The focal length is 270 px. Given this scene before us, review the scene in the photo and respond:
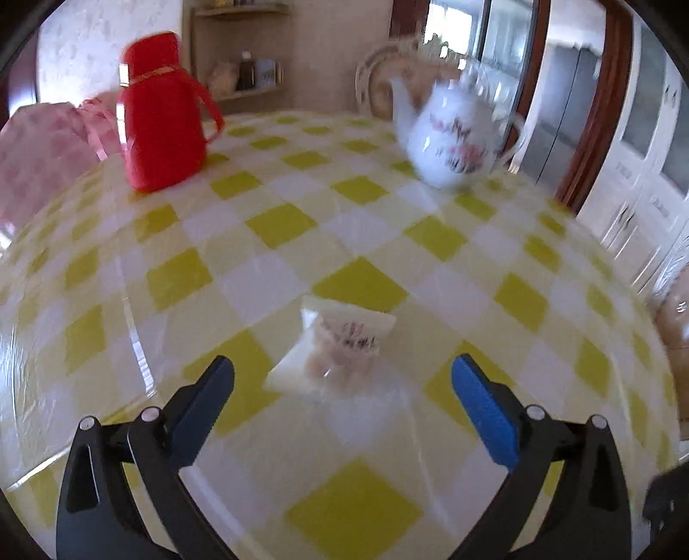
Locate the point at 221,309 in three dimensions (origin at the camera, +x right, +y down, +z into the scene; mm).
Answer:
(-90, 19, 181)

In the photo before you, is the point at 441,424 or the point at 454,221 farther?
the point at 454,221

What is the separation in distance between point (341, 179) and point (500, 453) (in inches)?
12.81

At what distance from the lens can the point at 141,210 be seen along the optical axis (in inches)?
10.27

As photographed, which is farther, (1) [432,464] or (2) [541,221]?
(2) [541,221]

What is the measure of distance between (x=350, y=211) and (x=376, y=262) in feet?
0.256

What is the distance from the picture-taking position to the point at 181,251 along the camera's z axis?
0.218 m

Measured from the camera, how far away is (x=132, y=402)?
0.122m

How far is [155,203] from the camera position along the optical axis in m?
0.274

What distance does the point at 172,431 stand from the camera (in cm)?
5.9

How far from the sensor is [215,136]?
0.304 metres

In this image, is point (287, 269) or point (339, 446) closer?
point (339, 446)

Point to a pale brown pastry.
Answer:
(335, 348)

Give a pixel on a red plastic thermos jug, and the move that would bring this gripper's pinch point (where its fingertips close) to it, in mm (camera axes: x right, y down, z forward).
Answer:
(160, 114), offset (-241, -258, 103)

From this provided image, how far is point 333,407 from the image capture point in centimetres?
14.4

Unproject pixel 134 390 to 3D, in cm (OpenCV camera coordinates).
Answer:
(-14.3, 7.2, 12.8)

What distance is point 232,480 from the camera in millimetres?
106

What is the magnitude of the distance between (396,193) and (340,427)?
269 mm

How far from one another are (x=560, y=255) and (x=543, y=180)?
7.859ft
